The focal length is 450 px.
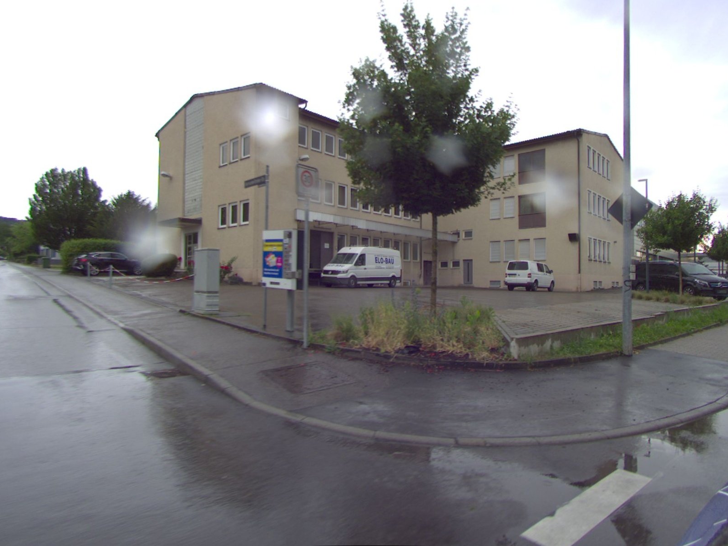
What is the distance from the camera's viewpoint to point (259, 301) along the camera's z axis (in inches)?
539

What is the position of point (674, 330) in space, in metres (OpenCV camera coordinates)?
(7.55, 1.33, 10.89)

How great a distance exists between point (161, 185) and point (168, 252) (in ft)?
28.8

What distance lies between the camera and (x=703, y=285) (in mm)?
21398

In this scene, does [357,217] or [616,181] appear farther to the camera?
[616,181]

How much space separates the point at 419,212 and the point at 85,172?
59.2 meters

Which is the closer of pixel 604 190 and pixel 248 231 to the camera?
pixel 248 231

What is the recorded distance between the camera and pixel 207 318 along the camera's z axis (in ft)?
32.7

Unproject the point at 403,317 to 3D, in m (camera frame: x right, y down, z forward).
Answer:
(0.67, 0.73, 7.61)

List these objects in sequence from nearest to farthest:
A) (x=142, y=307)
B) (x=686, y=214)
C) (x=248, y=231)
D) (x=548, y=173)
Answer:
(x=142, y=307) < (x=686, y=214) < (x=248, y=231) < (x=548, y=173)

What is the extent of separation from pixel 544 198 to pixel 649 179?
42.8 feet

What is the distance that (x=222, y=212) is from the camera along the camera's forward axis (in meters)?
27.5

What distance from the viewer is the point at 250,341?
7.51m

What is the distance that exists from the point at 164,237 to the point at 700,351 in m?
31.8

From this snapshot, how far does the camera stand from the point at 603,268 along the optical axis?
34779 mm

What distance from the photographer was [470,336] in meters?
7.43

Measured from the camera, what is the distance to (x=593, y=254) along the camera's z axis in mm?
33460

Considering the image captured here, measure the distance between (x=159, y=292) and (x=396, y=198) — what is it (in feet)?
40.7

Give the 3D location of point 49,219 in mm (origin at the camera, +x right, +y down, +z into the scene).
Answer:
(-36199, -5948, 52414)

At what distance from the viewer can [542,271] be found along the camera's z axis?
3001 centimetres

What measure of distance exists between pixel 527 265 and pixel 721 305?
40.1 ft

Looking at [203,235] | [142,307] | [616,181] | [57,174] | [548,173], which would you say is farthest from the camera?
[57,174]
